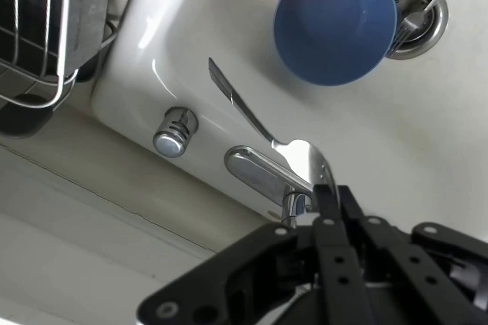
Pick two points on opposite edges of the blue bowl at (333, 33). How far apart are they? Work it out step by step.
Real size ≈ 16.5 cm
Edge pixels: (275, 42), (391, 42)
Apparent size = 391 - 275 = 116 px
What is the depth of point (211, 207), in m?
0.528
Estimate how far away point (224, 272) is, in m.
0.098
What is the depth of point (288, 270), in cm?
12.2
